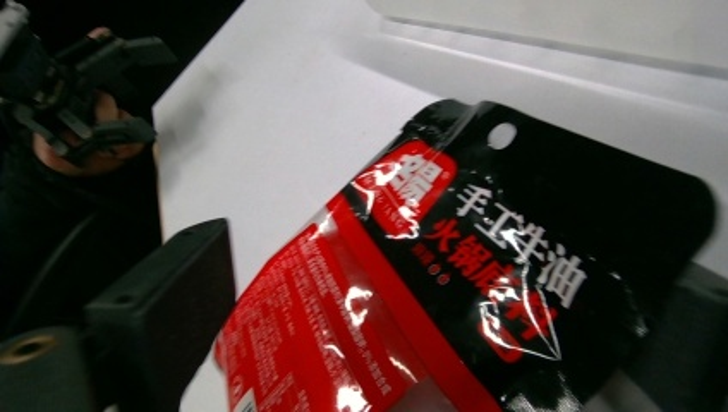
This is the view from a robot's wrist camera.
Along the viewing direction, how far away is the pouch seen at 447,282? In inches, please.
Somewhere near 4.0in.
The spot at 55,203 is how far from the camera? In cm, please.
Roughly 39.1cm.
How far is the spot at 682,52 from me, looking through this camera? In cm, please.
Somewhere near 10.0cm.
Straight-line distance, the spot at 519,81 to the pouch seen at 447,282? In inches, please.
3.5in
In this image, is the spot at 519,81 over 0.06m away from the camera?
Yes
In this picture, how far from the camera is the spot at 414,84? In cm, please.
Looks like 18.3cm.
